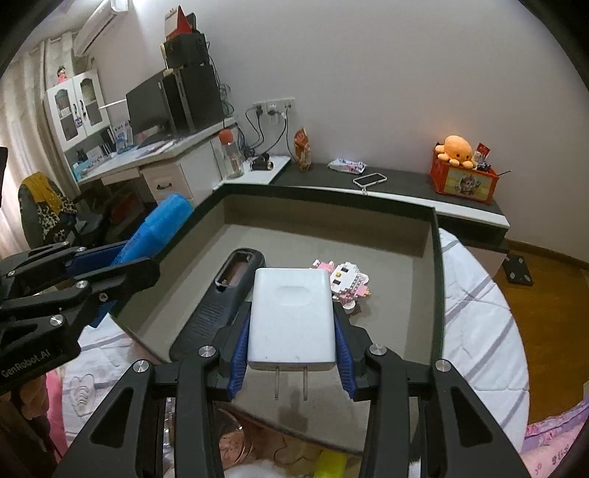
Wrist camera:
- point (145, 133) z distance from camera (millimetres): 1318
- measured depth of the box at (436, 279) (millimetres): 158
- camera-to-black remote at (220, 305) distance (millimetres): 204
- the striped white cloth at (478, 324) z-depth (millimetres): 156
